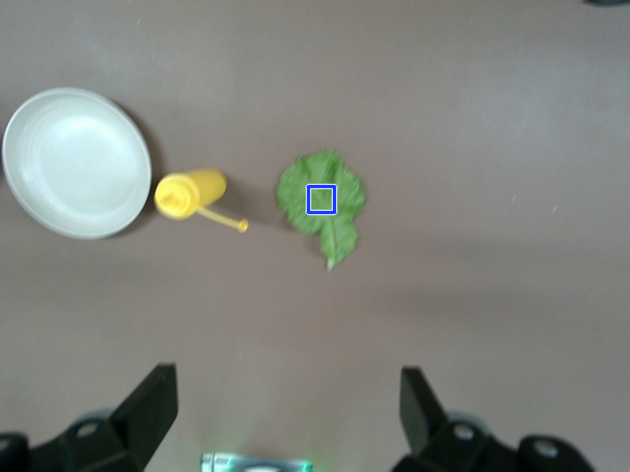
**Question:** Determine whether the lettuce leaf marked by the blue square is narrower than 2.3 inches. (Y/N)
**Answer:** N

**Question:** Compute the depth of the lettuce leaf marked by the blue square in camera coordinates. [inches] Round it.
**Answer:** About 21 inches from the camera.

